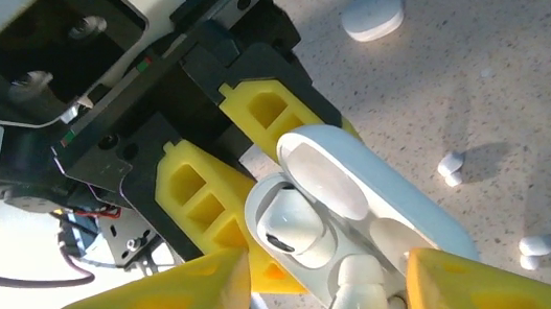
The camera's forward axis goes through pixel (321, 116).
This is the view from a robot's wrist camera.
1. Please report the offset of the earbud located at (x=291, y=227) from the fingertips as a signed x, y, z triple in centimeters along the camera axes x right, y down, z forward.
-0.9, -0.6, 1.2
